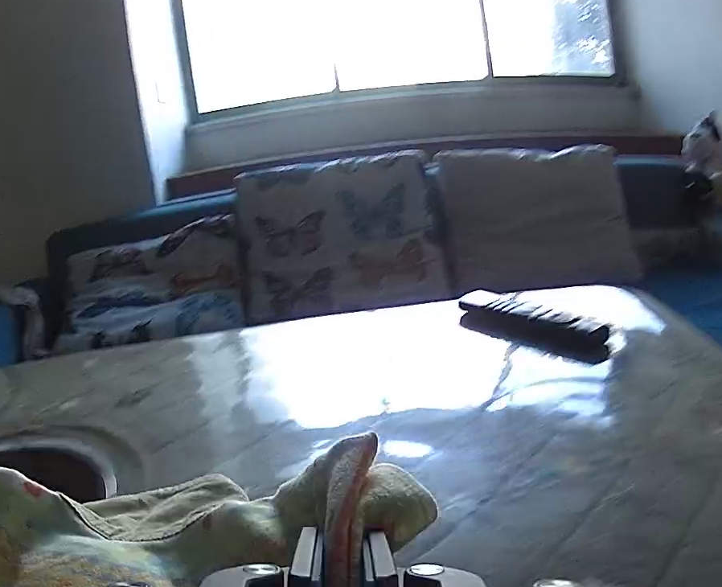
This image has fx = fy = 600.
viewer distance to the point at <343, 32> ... 260.7 cm
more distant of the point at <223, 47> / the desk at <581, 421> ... The point at <223, 47>
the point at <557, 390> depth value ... 41.4 cm
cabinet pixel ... Not found
